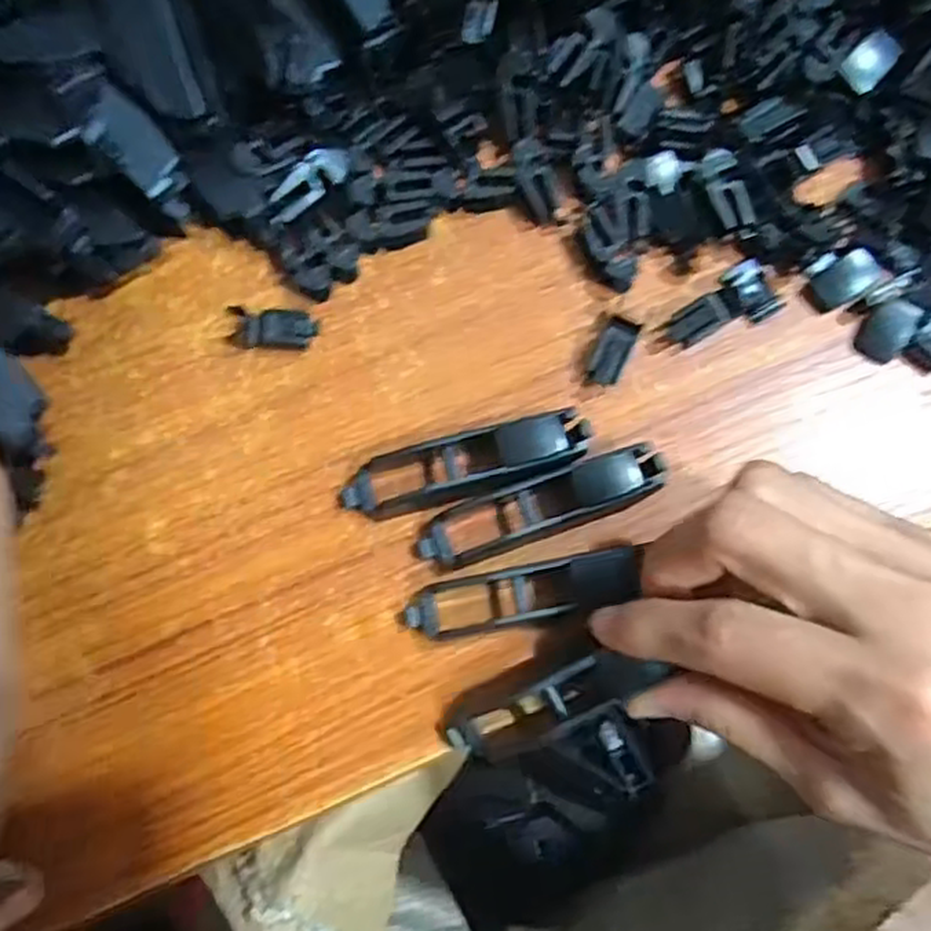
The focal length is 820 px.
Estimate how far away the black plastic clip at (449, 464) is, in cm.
24.9
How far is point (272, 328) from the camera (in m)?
0.257
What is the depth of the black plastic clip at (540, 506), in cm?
24.3
